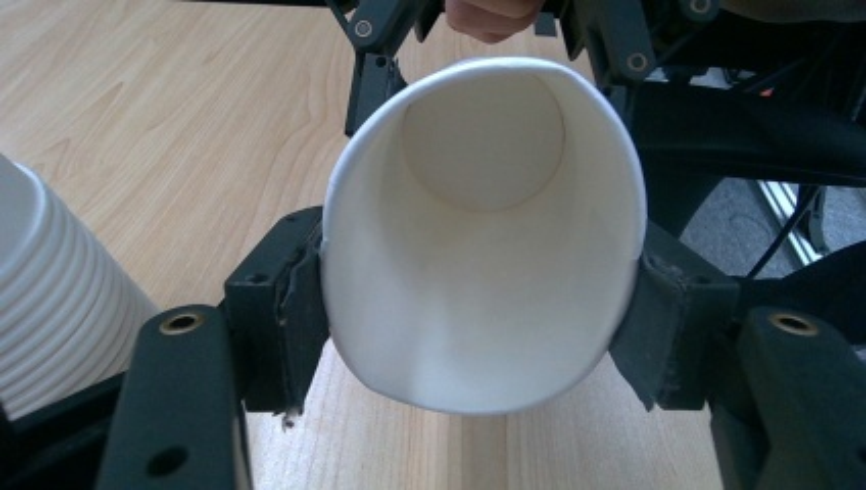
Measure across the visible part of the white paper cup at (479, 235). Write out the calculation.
Real size ≈ 6.1 cm
Edge pixels: (323, 235), (642, 235)
Apparent size = 642 - 323 = 319 px
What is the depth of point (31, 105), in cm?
32.1
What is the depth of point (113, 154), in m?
0.290
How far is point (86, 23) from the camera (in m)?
0.404
